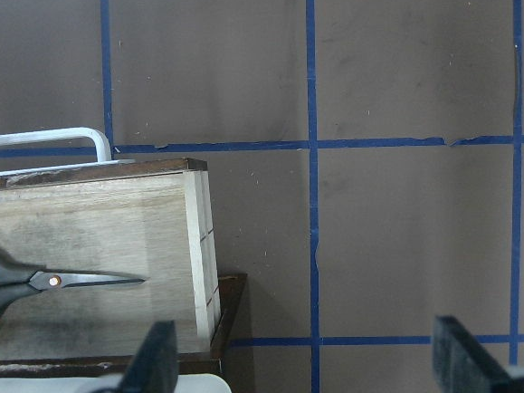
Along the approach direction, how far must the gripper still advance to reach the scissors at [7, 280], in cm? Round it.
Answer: About 22 cm along the axis.
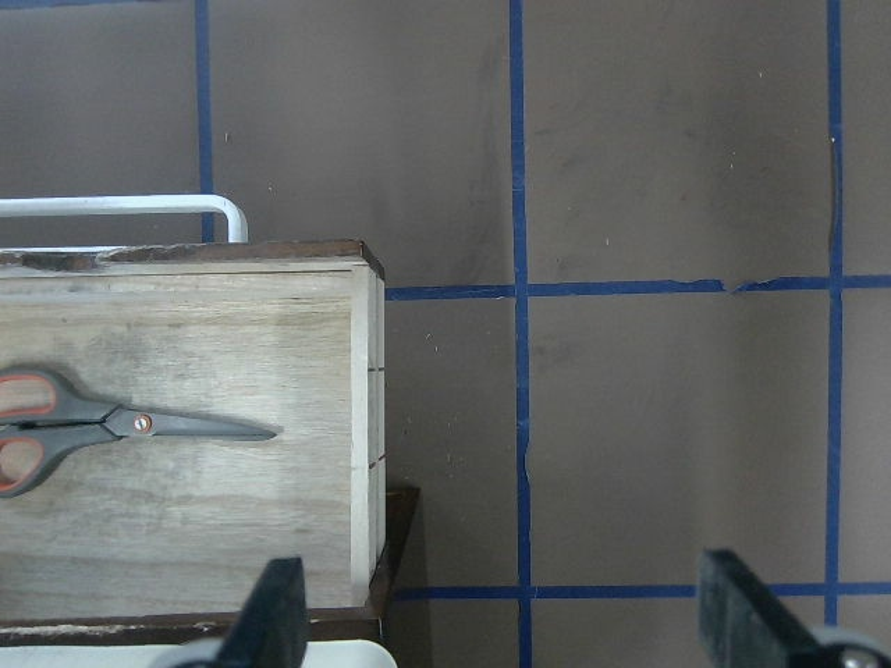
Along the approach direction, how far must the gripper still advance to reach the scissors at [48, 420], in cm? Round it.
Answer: About 23 cm along the axis.
